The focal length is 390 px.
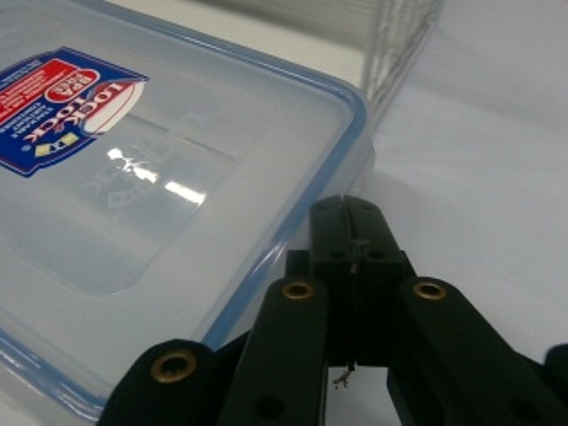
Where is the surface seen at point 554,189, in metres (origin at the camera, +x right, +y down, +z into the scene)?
(0.138, -0.012, 0.189)

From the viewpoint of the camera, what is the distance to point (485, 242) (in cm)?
17.3

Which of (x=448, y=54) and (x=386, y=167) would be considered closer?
(x=386, y=167)

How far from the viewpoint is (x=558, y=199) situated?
0.609 feet

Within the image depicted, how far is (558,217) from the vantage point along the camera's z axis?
0.180 meters

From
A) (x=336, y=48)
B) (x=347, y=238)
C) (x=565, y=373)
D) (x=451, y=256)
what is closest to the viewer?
(x=565, y=373)

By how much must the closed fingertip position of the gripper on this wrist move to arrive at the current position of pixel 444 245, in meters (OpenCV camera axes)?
(0.059, 0.009, 0.061)

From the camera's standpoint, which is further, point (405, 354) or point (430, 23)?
point (430, 23)

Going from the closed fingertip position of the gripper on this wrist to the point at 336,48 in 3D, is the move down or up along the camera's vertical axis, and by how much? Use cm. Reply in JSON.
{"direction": "up", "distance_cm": 11.0}

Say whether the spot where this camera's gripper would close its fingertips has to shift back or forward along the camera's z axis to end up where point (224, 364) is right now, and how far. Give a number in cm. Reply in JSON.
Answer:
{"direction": "back", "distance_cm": 5.0}

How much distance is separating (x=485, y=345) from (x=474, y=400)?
1.2 centimetres

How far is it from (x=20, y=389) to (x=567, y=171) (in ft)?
0.827

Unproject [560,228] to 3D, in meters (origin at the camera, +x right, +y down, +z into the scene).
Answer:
(0.132, 0.007, 0.176)

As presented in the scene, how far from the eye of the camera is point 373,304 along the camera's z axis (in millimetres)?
78

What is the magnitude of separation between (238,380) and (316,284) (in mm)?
26

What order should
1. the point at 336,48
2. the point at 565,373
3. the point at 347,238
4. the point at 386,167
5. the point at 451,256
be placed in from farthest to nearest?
the point at 336,48
the point at 386,167
the point at 451,256
the point at 347,238
the point at 565,373

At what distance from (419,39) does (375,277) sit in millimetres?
224

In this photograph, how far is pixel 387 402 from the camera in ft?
0.444

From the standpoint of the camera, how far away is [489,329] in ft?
0.196

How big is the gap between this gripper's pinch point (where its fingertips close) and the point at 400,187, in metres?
0.095

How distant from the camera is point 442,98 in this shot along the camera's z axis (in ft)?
0.748

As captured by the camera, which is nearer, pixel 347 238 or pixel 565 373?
pixel 565 373

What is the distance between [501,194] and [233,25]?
0.650ft

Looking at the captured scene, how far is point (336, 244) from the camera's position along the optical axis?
0.084m

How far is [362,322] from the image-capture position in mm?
79

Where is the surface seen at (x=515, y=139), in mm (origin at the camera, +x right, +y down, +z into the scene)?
(130, -41, 208)

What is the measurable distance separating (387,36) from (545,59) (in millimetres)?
109
